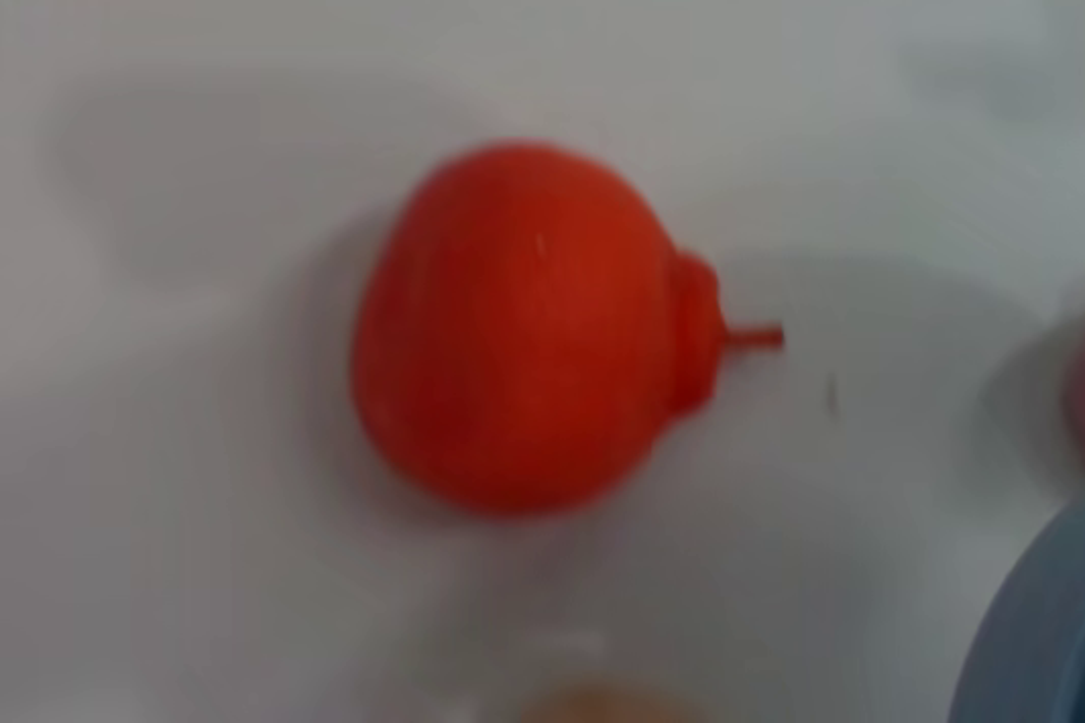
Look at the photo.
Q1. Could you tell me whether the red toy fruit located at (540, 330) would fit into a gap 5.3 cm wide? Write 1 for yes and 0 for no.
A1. 0

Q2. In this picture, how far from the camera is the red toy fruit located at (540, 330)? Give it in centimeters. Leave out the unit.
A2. 24.4

